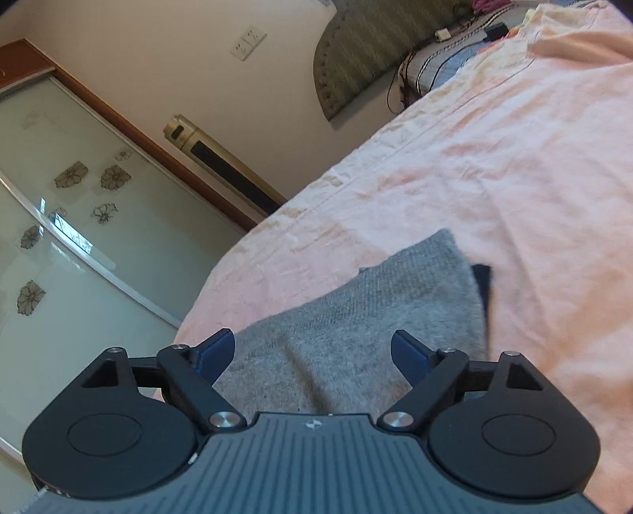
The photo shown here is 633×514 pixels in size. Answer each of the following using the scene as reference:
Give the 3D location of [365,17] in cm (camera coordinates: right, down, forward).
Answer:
(20.8, -98.5, 84.6)

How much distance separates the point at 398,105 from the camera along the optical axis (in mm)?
1064

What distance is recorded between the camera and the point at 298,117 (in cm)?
120.7

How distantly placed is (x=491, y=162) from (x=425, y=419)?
0.840 ft

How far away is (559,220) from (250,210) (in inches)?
61.04

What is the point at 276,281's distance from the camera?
457mm

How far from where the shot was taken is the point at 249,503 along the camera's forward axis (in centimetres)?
3.6

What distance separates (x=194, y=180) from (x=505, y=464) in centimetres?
165.5

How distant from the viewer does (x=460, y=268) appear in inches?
6.87

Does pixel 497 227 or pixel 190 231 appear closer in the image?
pixel 497 227

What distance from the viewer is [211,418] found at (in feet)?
0.19

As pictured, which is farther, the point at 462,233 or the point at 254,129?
the point at 254,129

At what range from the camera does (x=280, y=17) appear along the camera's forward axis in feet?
2.99

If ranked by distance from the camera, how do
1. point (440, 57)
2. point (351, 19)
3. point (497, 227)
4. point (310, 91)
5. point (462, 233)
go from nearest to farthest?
point (497, 227)
point (462, 233)
point (440, 57)
point (351, 19)
point (310, 91)

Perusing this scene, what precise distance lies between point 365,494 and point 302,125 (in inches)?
53.93

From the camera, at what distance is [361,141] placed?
4.087 ft

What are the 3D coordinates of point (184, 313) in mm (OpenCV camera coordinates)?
(-523, 196, 1108)

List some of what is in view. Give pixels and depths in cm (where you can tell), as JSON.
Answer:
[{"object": "dark strip", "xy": [484, 292], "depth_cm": 16.3}, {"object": "gold tower fan", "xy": [222, 166], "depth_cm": 118.5}, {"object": "sliding glass wardrobe door", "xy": [79, 221]}]
